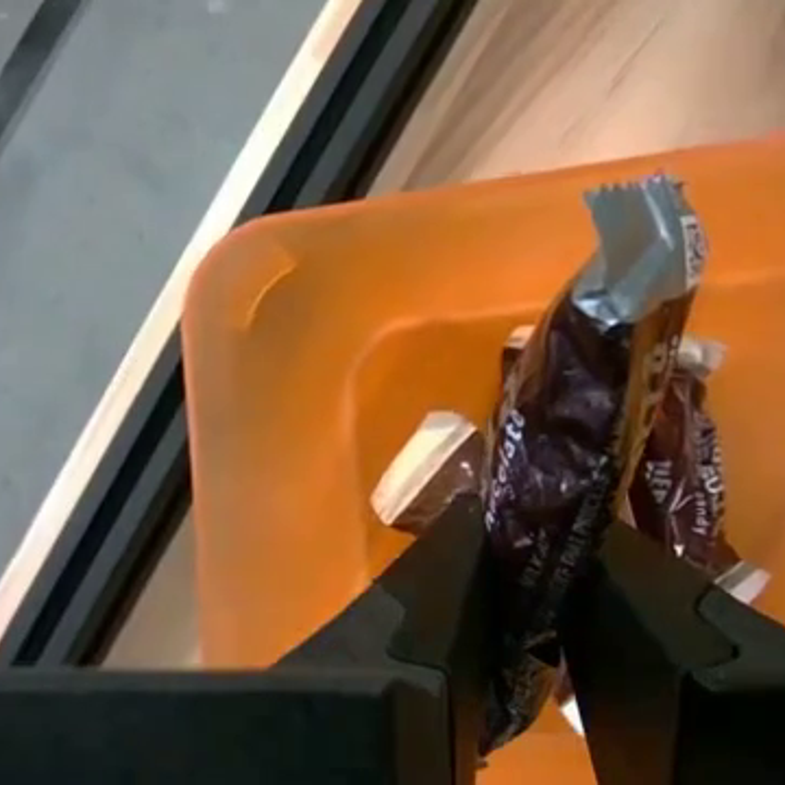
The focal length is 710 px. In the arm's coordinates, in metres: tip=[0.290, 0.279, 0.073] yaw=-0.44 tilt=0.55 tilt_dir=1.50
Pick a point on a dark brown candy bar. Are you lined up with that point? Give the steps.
Dark brown candy bar: at (572, 426)
Going straight down, the gripper lands at: (522, 522)
Gap right in the picture ~ 0.011 m
Gap up in the picture ~ 0.010 m
Picture right, in the arm's axes = (cos(yaw), sin(yaw)) = (cos(-0.44), sin(-0.44)) = (0.905, -0.426)
Picture up, in the arm's axes = (-sin(yaw), cos(yaw)) = (0.426, 0.905)
Move = gap right * picture right + gap up * picture up = 0.011 * (0.905, -0.426) + 0.010 * (0.426, 0.905) = (0.014, 0.004) m
Goal = tip + move = (0.290, 0.279) + (0.014, 0.004) = (0.304, 0.283) m
Distance to move = sqrt(0.014**2 + 0.004**2) = 0.015 m
Lined up (within 0.02 m)? 0.015 < 0.02, so yes
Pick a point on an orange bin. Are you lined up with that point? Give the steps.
Orange bin: at (302, 328)
Going straight down, the gripper lands at: (522, 522)
Gap right in the picture ~ -0.057 m
Gap up in the picture ~ 0.045 m
Picture right, in the arm's axes = (cos(yaw), sin(yaw)) = (cos(-0.44), sin(-0.44)) = (0.905, -0.426)
Picture up, in the arm's axes = (-sin(yaw), cos(yaw)) = (0.426, 0.905)
Move = gap right * picture right + gap up * picture up = -0.057 * (0.905, -0.426) + 0.045 * (0.426, 0.905) = (-0.032, 0.065) m
Goal = tip + move = (0.290, 0.279) + (-0.032, 0.065) = (0.258, 0.344) m
Distance to move = sqrt((-0.032)**2 + 0.065**2) = 0.072 m
Lined up (within 0.02 m)? 0.072 >= 0.02, so no
